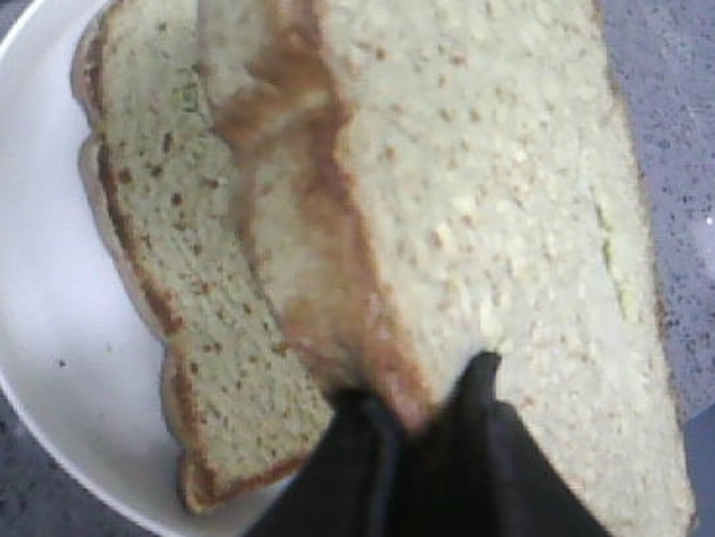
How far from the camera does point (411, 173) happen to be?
0.122m

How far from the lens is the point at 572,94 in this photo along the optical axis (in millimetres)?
166

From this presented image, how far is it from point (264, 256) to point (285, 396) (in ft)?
0.407

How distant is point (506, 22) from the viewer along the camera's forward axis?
149 mm

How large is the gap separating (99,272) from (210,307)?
1.37 inches

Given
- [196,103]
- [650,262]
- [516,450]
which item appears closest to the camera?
[516,450]

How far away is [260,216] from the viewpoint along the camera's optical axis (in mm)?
120

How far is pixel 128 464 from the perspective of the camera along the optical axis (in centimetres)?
24.2

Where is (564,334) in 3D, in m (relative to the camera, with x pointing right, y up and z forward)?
(0.033, -0.011, 0.151)

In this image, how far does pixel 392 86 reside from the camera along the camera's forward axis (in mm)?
121

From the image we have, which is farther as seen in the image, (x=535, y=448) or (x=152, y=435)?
(x=152, y=435)

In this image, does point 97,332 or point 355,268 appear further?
point 97,332

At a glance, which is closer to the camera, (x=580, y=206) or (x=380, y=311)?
(x=380, y=311)

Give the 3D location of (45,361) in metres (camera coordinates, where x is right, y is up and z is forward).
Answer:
(-0.077, -0.023, 0.244)

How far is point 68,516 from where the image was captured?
0.803 ft

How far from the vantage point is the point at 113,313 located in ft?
0.833

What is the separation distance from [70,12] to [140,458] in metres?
0.114

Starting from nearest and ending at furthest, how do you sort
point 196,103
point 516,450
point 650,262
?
point 516,450 < point 650,262 < point 196,103

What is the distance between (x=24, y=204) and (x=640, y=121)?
21.0cm

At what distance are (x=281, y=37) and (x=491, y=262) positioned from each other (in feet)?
0.146

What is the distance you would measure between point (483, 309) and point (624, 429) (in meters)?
0.052

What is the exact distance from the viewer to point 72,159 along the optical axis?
0.843 ft

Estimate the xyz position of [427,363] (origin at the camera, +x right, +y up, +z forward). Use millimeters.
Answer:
(9, -12, 117)
